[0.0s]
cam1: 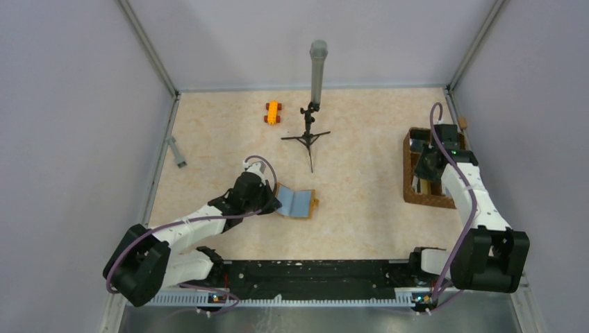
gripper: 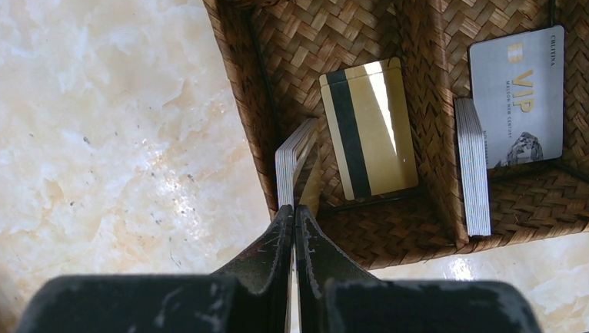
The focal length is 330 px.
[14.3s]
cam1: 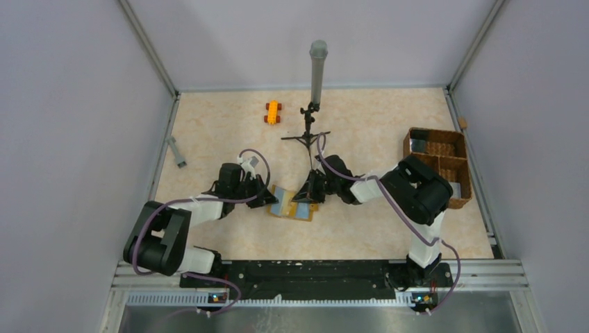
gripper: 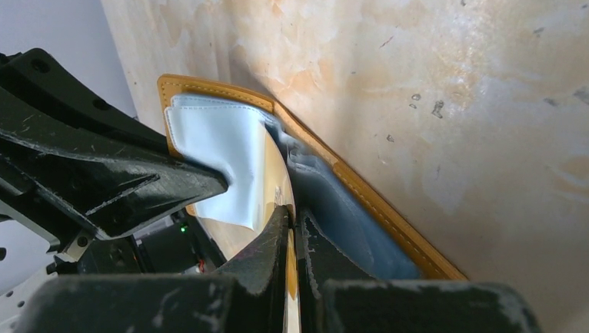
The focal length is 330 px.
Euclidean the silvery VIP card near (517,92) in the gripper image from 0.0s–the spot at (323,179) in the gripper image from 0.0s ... 14 cm
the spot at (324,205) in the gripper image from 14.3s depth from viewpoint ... 13 cm
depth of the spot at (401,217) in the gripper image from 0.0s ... 22 cm
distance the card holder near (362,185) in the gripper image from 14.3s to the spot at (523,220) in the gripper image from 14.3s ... 5 cm
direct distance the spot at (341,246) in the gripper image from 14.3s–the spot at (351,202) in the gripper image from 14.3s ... 2 cm
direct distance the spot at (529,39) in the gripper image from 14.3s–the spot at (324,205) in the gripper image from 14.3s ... 8 cm
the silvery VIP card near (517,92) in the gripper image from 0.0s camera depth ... 21 cm
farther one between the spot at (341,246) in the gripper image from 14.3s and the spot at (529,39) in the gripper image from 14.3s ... The spot at (341,246) in the gripper image from 14.3s
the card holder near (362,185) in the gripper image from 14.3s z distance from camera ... 11 cm
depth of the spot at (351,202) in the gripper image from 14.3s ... 12 cm
